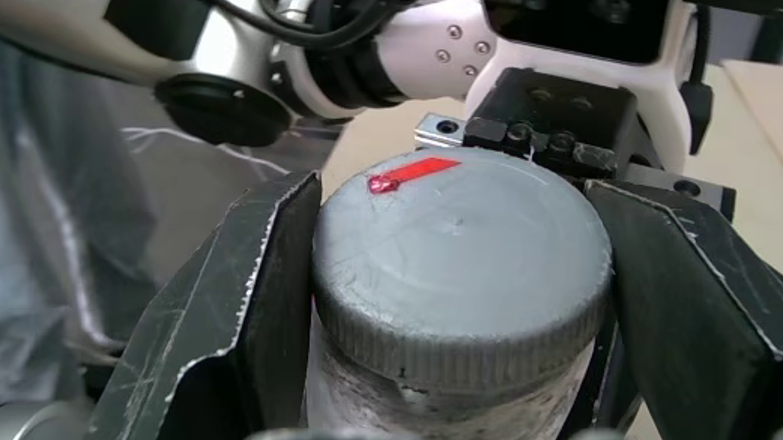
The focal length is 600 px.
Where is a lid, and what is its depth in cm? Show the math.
Pixel: (462, 283)
Endpoints: (313, 270), (609, 270)
Span in pixels = 609 - 313 = 296 px
Real span ≈ 4.1 cm
Distance from the camera = focal length × real span / span in pixels = 600 × 4.1 / 296 = 8.3 cm
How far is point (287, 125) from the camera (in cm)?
31.7
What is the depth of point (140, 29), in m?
0.278
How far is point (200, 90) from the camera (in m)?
0.288
